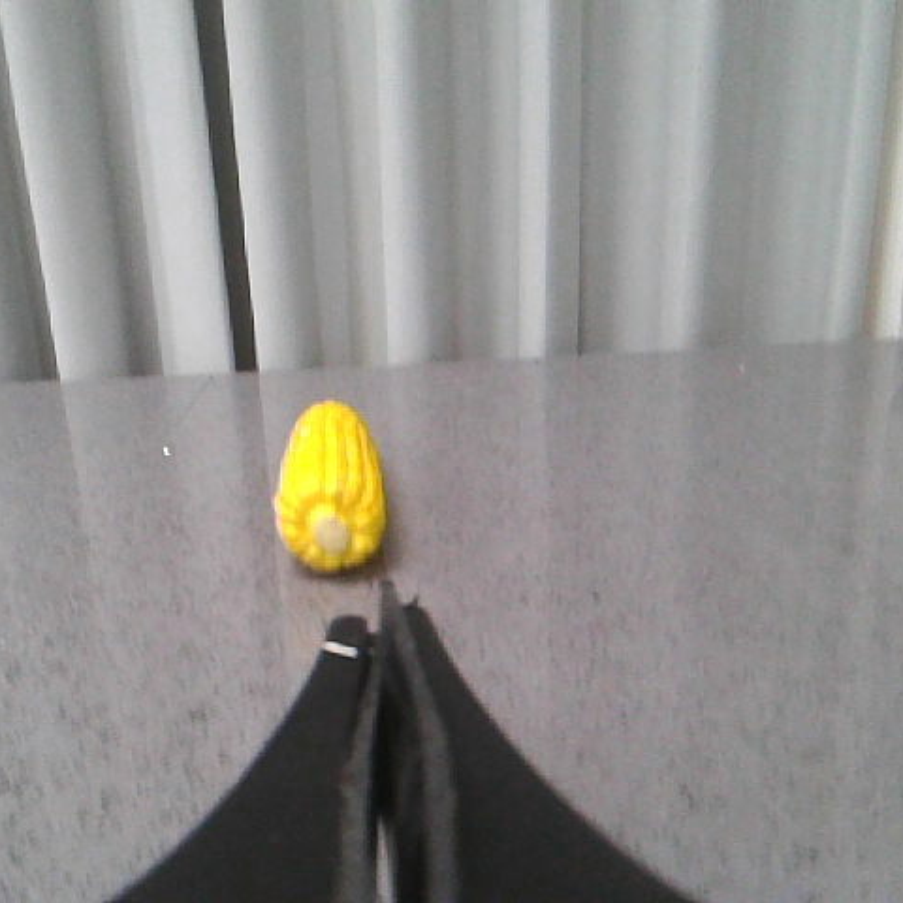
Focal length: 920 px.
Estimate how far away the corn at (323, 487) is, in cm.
42.1
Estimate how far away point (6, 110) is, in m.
0.75
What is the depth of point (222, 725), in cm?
31.3
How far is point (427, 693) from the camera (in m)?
0.09
